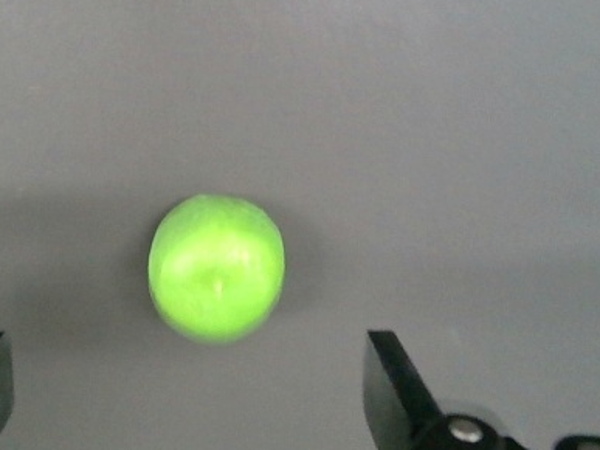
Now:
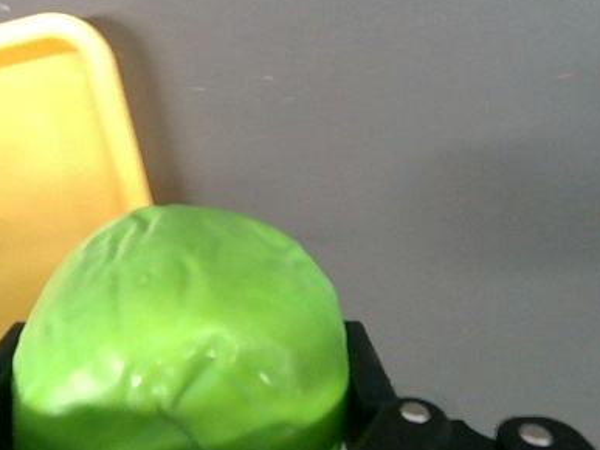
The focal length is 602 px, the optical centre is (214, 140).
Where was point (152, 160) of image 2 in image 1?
out of view
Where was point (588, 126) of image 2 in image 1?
[33, 252]
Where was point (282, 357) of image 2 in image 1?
moved
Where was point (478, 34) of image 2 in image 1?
out of view
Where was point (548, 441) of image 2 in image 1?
on the gripper
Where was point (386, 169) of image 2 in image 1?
out of view
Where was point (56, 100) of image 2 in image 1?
out of view
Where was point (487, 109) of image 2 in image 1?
out of view
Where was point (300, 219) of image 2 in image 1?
out of view
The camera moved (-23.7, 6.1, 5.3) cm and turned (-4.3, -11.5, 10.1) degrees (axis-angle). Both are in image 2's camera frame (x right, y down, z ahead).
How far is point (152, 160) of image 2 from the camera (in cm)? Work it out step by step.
Same point in image 1: out of view, so can't triangulate
Estimated depth ≈ 38.5 cm
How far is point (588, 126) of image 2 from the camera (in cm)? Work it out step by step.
Same point in image 1: (33, 252)
Lens distortion: small
Corrected for the turn = (33, 252) rotated by (4.3, 11.5, -10.1) degrees = (177, 221)
Shift in x = 177 − 588 = -411 px
Pixels from centre = 177 − 214 = -37 px
Depth = (focal length × move right − pixels from centre × move ahead) ÷ shift = (602 × (-23.7) − (-37) × 5.3) ÷ (-411) = (-14267.4 − (-196.1)) ÷ (-411) = -14071.3 ÷ (-411) = 34.2 cm
